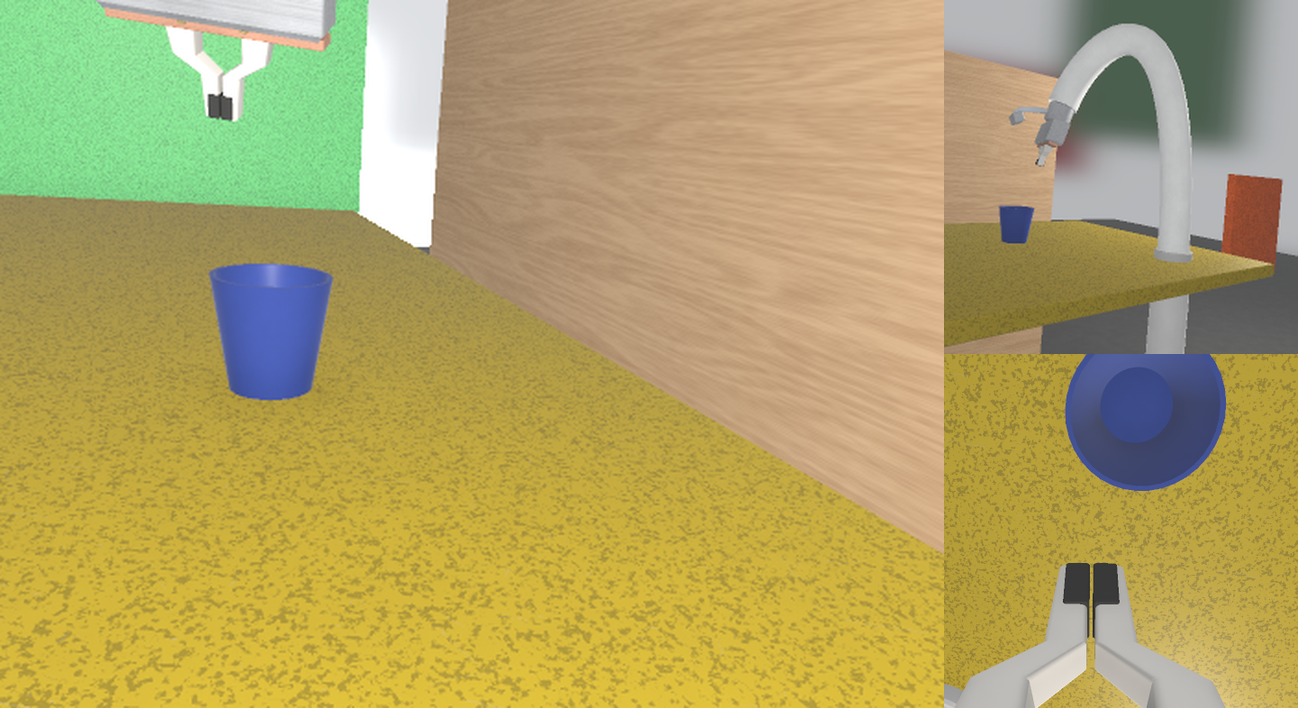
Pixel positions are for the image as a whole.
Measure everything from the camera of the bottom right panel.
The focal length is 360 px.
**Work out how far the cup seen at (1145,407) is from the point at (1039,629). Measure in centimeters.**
Straight line: 22.9 cm.

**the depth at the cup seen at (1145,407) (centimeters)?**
It's 26.8 cm away.

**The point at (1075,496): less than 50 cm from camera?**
Yes.

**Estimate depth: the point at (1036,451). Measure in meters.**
It's 0.283 m away.

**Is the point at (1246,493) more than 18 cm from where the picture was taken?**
Yes.

